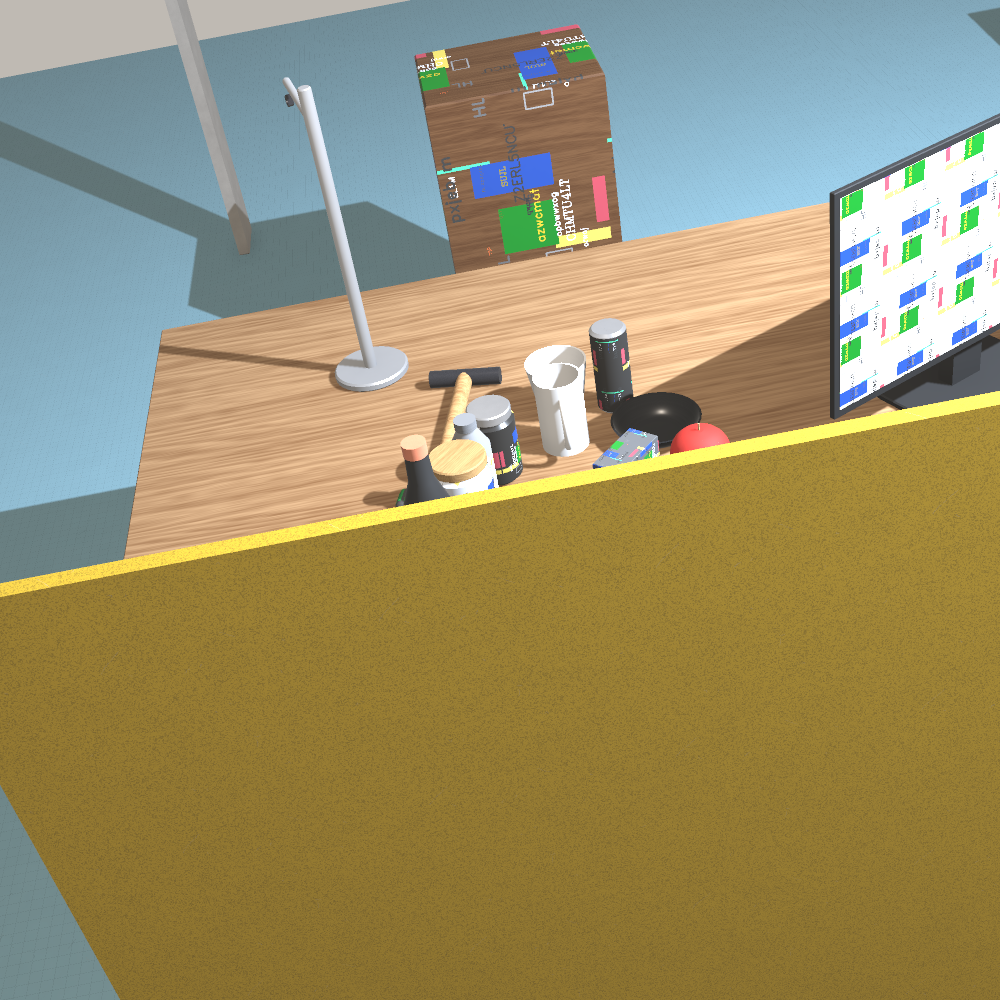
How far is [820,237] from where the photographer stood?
7.564ft

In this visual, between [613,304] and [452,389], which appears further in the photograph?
[613,304]

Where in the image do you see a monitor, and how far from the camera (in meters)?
(918,277), 1.725 meters

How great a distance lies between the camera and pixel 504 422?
1824mm

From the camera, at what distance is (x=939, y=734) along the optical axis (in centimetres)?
145.1

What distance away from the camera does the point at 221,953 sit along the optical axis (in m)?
1.526

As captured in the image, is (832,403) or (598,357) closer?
(832,403)

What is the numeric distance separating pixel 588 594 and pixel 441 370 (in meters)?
0.889

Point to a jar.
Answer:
(499, 434)

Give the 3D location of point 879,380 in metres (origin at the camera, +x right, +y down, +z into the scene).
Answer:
(0.498, -0.157, 1.777)

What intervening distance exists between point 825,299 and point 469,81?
104.1 cm

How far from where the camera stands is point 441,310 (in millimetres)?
2301

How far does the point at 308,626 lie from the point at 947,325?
39.79 inches

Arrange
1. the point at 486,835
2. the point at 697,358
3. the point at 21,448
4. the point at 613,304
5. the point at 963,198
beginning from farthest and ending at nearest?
the point at 21,448 → the point at 613,304 → the point at 697,358 → the point at 963,198 → the point at 486,835

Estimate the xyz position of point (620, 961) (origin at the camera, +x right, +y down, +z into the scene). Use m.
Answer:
(0.145, 0.554, 1.625)

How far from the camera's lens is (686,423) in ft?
6.287

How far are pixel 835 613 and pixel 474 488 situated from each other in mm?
532

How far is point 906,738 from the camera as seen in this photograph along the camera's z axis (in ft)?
4.751

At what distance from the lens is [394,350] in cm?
218.9
